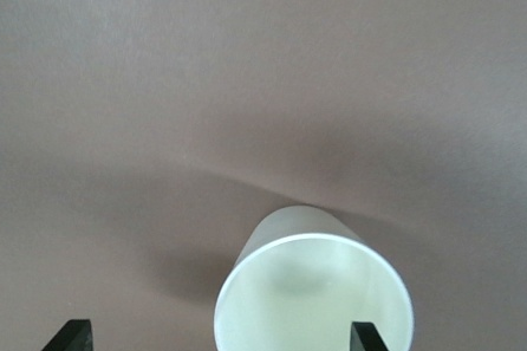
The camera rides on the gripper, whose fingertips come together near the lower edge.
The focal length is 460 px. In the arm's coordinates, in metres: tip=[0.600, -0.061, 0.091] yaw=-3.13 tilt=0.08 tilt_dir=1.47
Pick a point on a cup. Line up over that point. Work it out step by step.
Cup: pixel (305, 279)
Spot straight below the gripper: (224, 323)
Error right in the image: about 0.041 m
Error up in the image: about -0.013 m (measured in the arm's xy plane; from this camera angle, the point appears above the landing spot)
Image right, in the arm's axes = (cos(yaw), sin(yaw)) = (cos(-3.13), sin(-3.13)) = (-1.000, -0.012)
Image up, in the arm's axes = (-sin(yaw), cos(yaw)) = (0.012, -1.000)
Move = error right * image right + error up * image up = 0.041 * (-1.000, -0.012) + (-0.013) * (0.012, -1.000) = (-0.041, 0.013) m
Target = tip + move = (0.600, -0.061) + (-0.041, 0.013) = (0.559, -0.048) m
Distance to move = sqrt((-0.041)^2 + 0.013^2) = 0.043 m
Lined up already (within 0.02 m)? 0.043 >= 0.02, so no
